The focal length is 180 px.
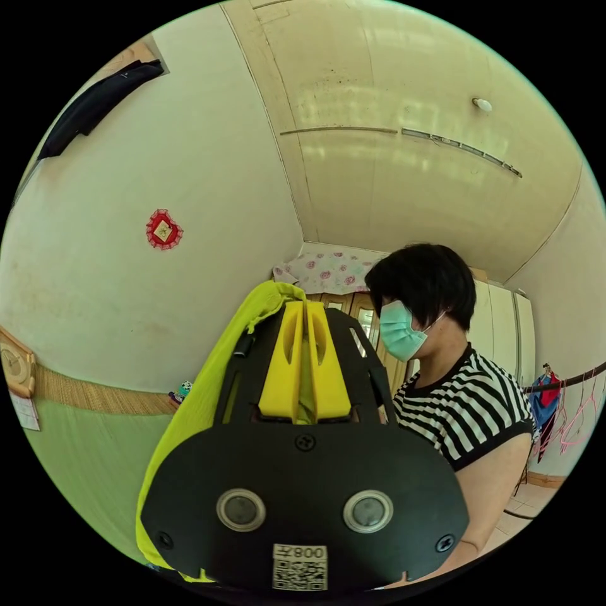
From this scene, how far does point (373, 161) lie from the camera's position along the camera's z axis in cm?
173.2

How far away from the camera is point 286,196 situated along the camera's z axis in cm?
249.5

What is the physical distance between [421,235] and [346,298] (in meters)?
1.74

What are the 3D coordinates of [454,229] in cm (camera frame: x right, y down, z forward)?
(238.5, -124.3, 204.9)

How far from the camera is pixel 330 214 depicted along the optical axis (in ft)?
9.06

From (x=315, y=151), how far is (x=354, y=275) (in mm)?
1858

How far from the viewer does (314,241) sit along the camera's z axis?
3.48 m

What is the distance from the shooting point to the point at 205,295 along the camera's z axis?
1.58 m

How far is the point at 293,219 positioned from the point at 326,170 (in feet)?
3.49

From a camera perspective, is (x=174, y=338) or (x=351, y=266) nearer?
(x=174, y=338)

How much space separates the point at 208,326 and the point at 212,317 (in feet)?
0.35

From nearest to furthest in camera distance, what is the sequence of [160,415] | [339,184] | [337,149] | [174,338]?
1. [160,415]
2. [174,338]
3. [337,149]
4. [339,184]

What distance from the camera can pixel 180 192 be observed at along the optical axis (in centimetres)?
101.8

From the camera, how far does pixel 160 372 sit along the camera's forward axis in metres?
1.20

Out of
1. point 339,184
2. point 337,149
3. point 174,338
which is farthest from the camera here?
point 339,184

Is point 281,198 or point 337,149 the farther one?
point 281,198

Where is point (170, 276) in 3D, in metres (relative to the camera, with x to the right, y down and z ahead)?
(-1.069, -0.251, 1.163)

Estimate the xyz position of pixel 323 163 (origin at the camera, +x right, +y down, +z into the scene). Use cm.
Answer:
(26.9, -200.9, 199.1)

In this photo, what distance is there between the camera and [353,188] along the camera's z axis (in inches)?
86.79

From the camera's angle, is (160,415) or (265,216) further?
(265,216)

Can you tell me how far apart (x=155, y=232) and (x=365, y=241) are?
313.7 centimetres

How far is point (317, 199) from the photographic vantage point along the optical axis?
2.56 m

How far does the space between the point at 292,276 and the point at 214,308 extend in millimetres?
1246
